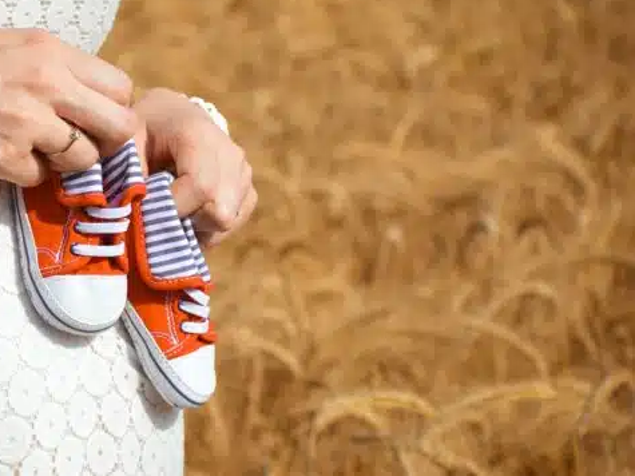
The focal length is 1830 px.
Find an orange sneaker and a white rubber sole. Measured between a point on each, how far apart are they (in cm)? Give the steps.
Orange sneaker: at (169, 301), depth ~ 80.1 cm
White rubber sole: at (36, 278), depth ~ 75.0 cm
Gap across the image ~ 5.6 cm
Depth gap = 80.1 - 75.0 = 5.1 cm
Distance = sqrt(gap across the image**2 + depth gap**2) = sqrt(5.6**2 + 5.1**2) = 7.6 cm
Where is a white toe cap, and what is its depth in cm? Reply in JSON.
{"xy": [88, 298], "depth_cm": 74.9}
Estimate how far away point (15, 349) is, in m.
0.75
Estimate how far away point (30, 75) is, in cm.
72.3
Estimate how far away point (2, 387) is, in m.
0.74
